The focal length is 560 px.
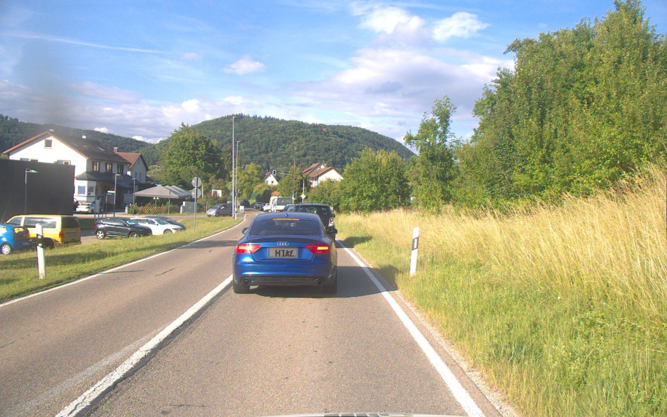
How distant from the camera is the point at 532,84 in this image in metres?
19.2

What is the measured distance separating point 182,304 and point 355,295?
9.52ft

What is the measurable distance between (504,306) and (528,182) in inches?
407

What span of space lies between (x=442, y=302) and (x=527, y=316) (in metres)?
1.83

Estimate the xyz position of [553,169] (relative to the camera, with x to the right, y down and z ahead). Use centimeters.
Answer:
(627, -98, 1639)

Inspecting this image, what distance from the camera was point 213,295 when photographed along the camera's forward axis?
375 inches

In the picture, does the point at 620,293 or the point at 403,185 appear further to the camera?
the point at 403,185

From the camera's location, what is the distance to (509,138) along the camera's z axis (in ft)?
62.1

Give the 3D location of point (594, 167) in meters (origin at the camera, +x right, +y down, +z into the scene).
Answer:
(6.15, -0.87, 13.51)

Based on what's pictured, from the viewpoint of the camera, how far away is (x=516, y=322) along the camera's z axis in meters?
6.46

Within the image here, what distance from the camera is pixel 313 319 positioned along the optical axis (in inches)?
307

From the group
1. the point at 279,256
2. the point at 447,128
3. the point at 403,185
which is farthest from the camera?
the point at 403,185

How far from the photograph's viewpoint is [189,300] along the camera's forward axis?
9093 millimetres

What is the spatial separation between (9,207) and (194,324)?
46.0 metres

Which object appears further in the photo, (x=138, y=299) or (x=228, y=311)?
(x=138, y=299)

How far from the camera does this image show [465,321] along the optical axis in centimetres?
703

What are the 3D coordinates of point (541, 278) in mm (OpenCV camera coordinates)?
(3165, 1100, 8777)

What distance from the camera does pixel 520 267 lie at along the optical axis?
33.6 ft

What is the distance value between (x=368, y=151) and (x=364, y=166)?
2.08 metres

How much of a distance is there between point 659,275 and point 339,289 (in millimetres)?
5083

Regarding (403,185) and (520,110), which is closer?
(520,110)

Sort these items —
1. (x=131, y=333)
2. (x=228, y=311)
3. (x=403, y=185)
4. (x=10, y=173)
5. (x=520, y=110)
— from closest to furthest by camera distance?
1. (x=131, y=333)
2. (x=228, y=311)
3. (x=520, y=110)
4. (x=10, y=173)
5. (x=403, y=185)

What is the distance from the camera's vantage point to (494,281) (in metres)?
9.20
